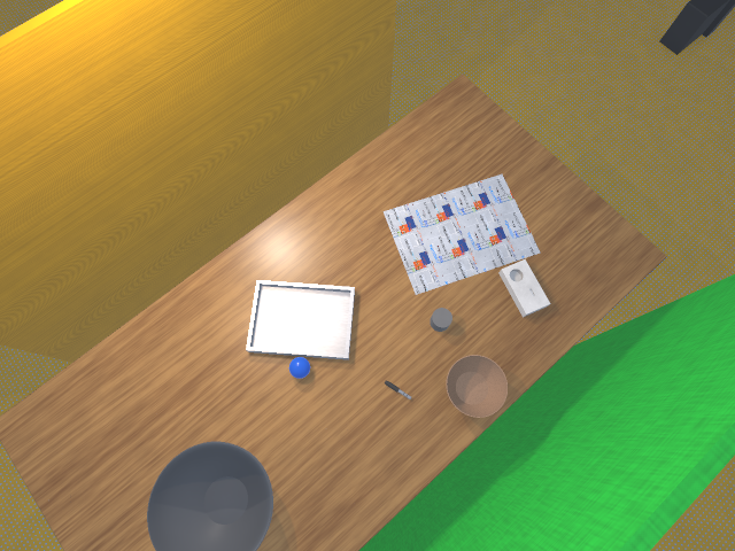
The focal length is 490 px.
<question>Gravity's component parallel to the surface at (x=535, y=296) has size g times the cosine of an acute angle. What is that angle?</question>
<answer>88 deg</answer>
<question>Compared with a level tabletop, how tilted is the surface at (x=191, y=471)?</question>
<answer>52 deg</answer>
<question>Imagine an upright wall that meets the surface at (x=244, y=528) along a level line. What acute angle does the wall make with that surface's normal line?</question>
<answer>44 deg</answer>
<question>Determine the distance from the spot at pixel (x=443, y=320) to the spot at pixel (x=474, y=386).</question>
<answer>5.7in</answer>
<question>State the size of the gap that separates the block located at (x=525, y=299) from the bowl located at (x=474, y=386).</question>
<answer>5.2in</answer>
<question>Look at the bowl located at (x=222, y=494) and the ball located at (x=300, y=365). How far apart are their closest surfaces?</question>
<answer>6.5in</answer>
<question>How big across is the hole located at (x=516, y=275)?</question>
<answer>1.1in</answer>
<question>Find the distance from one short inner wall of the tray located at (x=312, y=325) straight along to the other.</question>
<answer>7.7in</answer>
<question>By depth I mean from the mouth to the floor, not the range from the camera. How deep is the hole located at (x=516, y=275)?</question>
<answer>0.5in</answer>
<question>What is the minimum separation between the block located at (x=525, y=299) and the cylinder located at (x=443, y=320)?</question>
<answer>5.7in</answer>
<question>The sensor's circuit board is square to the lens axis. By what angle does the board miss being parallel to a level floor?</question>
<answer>18 deg</answer>
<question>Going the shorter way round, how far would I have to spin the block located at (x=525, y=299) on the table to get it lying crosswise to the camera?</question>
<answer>67 deg</answer>
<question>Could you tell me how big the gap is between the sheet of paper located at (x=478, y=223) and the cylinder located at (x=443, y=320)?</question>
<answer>2.0in</answer>
